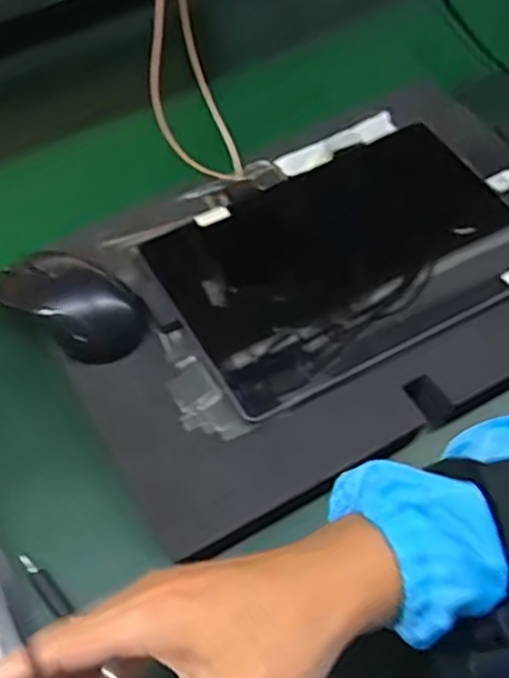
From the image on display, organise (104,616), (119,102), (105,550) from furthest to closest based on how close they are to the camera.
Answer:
(119,102) > (105,550) > (104,616)

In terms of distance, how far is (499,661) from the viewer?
13.02 inches

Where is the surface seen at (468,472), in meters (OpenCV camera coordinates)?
(0.096, 0.063, 0.336)

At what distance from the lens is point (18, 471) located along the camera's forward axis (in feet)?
1.474

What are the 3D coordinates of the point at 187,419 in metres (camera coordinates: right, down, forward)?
(-0.044, 0.053, 0.459)

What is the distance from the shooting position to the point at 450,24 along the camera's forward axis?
646 mm

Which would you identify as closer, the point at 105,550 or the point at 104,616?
the point at 104,616

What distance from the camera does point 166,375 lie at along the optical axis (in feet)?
1.565

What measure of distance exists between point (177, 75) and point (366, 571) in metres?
0.417

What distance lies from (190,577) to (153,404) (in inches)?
7.07

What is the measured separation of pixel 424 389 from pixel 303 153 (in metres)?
0.226

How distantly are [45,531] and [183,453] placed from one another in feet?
0.333

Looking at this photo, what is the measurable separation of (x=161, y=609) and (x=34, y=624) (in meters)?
0.148

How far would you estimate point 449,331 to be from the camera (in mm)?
494

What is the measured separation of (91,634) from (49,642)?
18 mm

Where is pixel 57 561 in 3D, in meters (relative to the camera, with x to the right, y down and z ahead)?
(-0.124, 0.141, 0.428)

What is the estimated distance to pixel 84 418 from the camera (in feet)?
1.524

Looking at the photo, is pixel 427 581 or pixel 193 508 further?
pixel 193 508

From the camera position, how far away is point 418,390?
48.2 centimetres

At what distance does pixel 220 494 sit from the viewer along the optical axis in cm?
45.0

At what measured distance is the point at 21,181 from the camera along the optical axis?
2.379ft

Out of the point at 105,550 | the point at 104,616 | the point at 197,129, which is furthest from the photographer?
the point at 197,129

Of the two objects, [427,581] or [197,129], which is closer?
[427,581]
